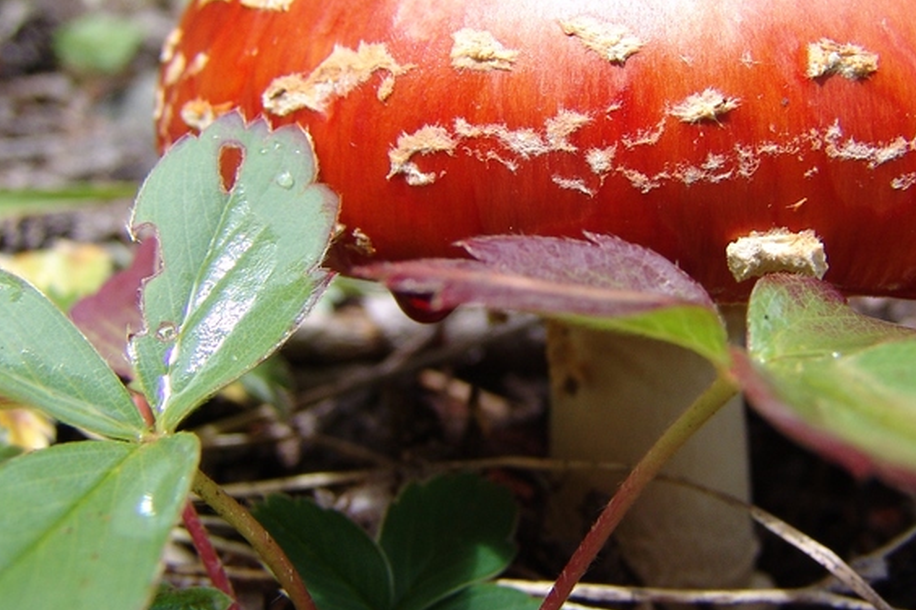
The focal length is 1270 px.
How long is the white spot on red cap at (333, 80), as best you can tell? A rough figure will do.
It's 0.02m long.
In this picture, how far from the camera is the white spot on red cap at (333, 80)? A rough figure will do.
0.14m from the camera.
